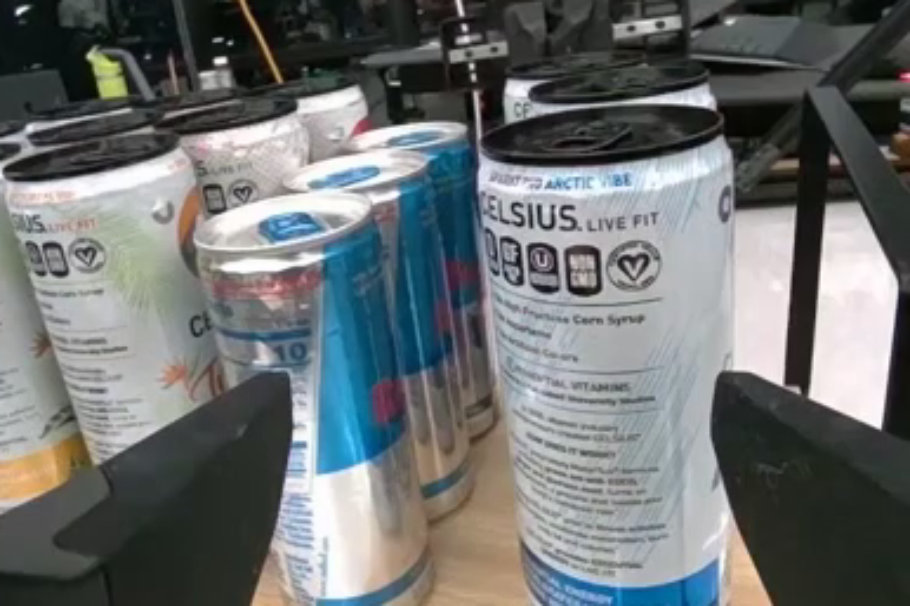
**Question:** Which horizontal and vertical shift centers the end effector on the black-topped can seen at (604,180)?
A: right by 0.025 metres and up by 0.020 metres
B: right by 0.025 metres and down by 0.020 metres
C: left by 0.025 metres and down by 0.020 metres
D: left by 0.025 metres and up by 0.020 metres
**Answer:** A

**Question:** Would you say the silver can seen at (291,248) is left or right of the gripper?
A: right
B: left
**Answer:** B

**Question:** tcp to the silver can seen at (291,248) along the approach axis, how far
A: 0.366 metres
B: 0.049 metres
C: 0.095 metres
D: 0.187 metres
**Answer:** C

**Question:** Give the along-axis distance from the fingertip plane to the black-topped can seen at (604,180).
A: 0.104 metres
B: 0.053 metres
C: 0.027 metres
**Answer:** B

